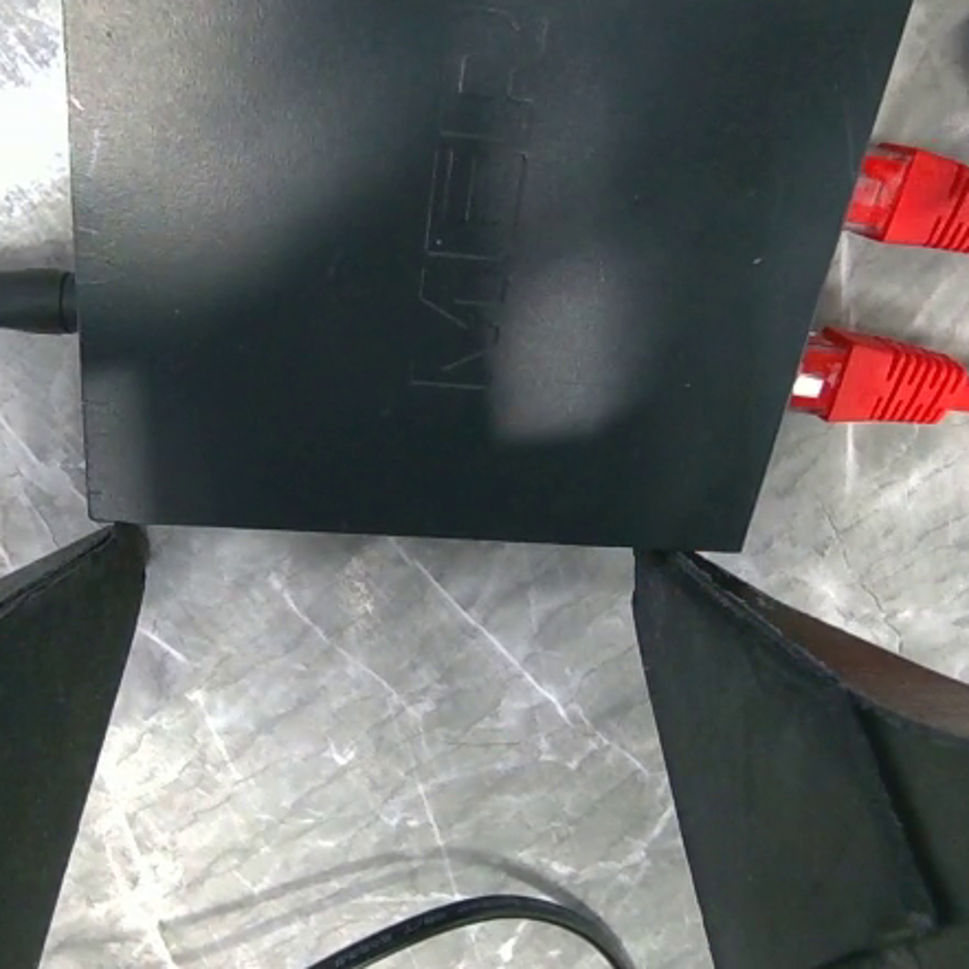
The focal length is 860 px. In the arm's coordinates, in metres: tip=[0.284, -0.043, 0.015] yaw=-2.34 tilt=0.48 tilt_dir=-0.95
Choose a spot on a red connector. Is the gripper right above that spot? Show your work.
Red connector: at (917, 198)
Where the gripper would land: (382, 527)
Error right in the image ≈ 0.077 m
Error up in the image ≈ 0.061 m
Image right, in the arm's axes = (cos(yaw), sin(yaw)) = (cos(-2.34), sin(-2.34)) = (-0.696, -0.718)
Image up, in the arm's axes = (-sin(yaw), cos(yaw)) = (0.718, -0.696)
Move = error right × image right + error up × image up = 0.077 × (-0.696, -0.718) + 0.061 × (0.718, -0.696) = (-0.010, -0.098) m
Goal = tip + move = (0.284, -0.043) + (-0.010, -0.098) = (0.274, -0.141) m
Length of the move = √((-0.010)² + (-0.098)²) = 0.099 m
Lined up (within 0.02 m)? 0.099 ≥ 0.02, so no
